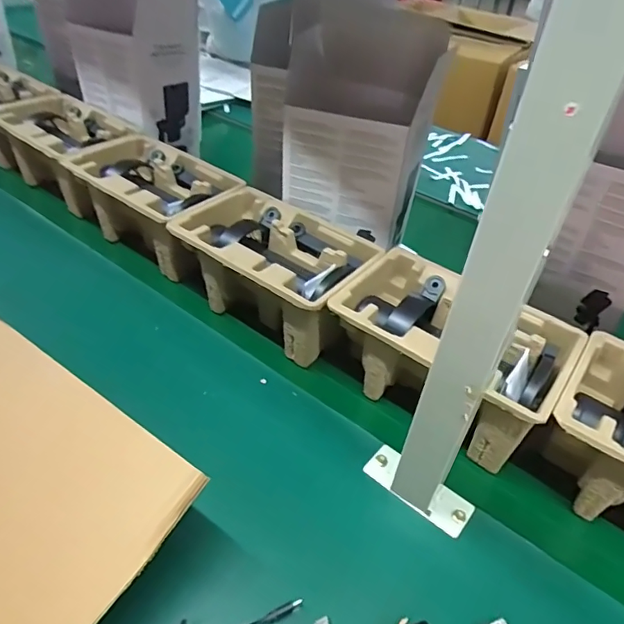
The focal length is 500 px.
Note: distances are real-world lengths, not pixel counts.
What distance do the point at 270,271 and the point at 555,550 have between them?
39.9cm

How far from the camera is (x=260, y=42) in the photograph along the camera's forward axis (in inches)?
27.51

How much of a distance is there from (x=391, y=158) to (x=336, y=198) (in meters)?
0.089

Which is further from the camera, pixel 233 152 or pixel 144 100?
pixel 233 152

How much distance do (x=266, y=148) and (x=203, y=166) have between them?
0.359ft

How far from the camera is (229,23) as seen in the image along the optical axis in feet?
4.257

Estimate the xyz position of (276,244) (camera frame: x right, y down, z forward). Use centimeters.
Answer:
(-4.4, -8.3, 62.2)

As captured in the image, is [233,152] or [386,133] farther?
[233,152]

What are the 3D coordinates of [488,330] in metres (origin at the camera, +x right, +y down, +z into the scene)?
(0.111, 0.012, 0.316)

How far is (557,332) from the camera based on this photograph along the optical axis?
0.512 metres

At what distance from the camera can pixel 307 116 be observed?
56.0cm

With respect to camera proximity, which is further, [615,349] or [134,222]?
[134,222]

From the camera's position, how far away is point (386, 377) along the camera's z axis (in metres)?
0.527

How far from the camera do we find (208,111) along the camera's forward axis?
1.100 m

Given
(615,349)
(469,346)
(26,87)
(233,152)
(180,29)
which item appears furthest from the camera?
(233,152)

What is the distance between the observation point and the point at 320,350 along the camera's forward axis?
0.587 m

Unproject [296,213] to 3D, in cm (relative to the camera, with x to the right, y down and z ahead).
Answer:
(-2.0, -12.4, 63.4)

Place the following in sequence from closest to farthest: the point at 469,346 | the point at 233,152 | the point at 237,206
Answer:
the point at 469,346 < the point at 237,206 < the point at 233,152

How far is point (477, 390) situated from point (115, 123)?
73.5 centimetres

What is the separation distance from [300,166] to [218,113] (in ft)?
1.970

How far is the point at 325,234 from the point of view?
0.609 m

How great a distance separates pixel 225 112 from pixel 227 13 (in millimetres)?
318

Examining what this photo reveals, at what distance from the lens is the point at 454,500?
0.459 metres
